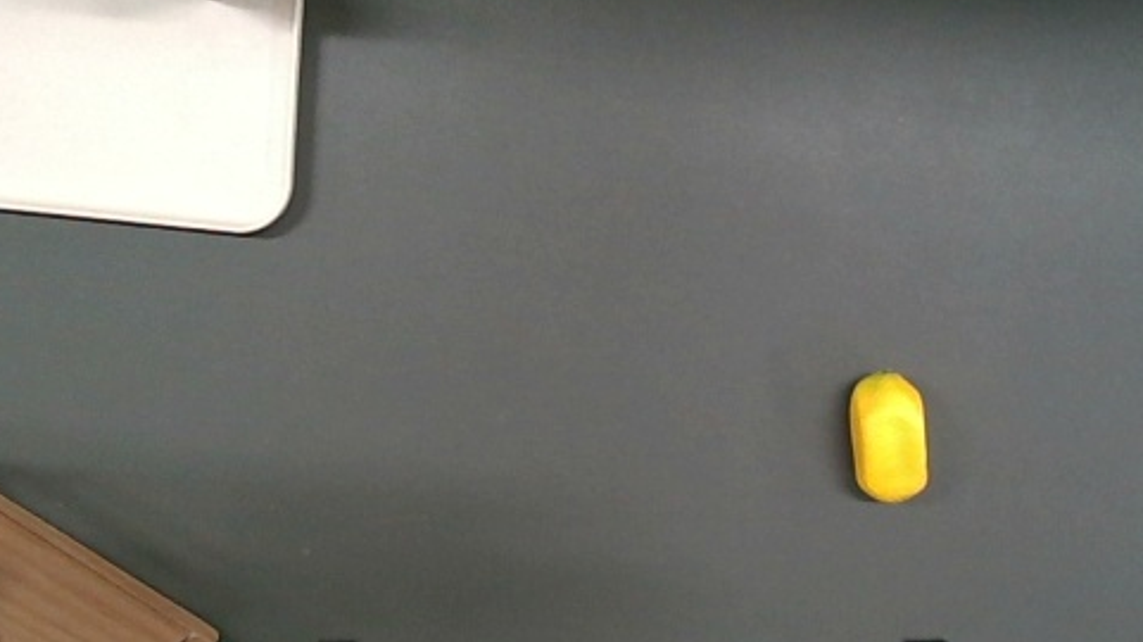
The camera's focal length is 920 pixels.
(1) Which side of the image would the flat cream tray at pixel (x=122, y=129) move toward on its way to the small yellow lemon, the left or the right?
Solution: right
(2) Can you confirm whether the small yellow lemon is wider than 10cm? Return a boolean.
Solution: false
